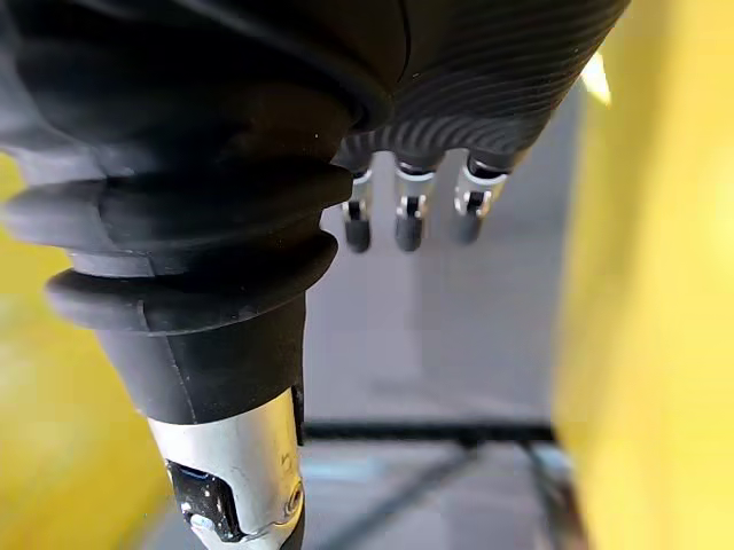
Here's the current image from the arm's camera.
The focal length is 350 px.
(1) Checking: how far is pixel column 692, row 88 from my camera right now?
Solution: 16.2 cm
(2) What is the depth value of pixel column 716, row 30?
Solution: 14.3 cm
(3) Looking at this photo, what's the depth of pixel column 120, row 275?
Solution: 6.4 cm
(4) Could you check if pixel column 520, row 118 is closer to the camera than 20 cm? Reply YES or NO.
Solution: YES
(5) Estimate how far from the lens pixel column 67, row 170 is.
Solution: 5.3 cm
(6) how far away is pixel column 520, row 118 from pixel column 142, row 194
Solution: 9.1 cm
